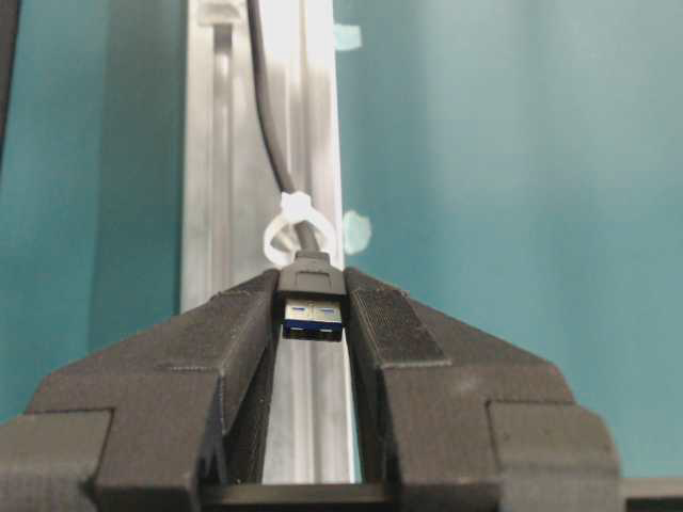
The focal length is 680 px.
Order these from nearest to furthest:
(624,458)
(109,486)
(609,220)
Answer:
(109,486) → (624,458) → (609,220)

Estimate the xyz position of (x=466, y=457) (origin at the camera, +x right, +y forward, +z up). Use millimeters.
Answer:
(14, 69, -21)

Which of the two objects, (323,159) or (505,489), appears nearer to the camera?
(505,489)

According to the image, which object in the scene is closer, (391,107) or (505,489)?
(505,489)

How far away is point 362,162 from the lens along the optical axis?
28.8 centimetres

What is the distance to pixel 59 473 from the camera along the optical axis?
0.067 m

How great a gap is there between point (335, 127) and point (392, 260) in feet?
0.193

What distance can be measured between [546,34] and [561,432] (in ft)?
0.886

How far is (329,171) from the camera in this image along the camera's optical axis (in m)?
0.267

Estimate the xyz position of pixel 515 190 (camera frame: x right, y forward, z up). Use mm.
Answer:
(78, 282, 26)

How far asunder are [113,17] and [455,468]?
300mm

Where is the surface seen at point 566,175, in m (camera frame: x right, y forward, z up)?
(0.099, 0.284, 0.032)

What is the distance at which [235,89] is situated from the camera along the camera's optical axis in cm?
27.7

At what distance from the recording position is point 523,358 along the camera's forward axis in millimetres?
89

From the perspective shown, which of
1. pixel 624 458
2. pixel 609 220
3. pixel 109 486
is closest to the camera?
pixel 109 486

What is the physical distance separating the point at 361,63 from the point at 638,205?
132 mm

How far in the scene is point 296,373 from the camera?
0.241 meters

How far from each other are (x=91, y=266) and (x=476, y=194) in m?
0.161

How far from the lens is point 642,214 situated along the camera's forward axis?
10.91 inches

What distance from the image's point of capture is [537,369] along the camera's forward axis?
0.084 meters

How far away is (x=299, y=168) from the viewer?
0.880 ft

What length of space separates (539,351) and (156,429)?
21.5 cm
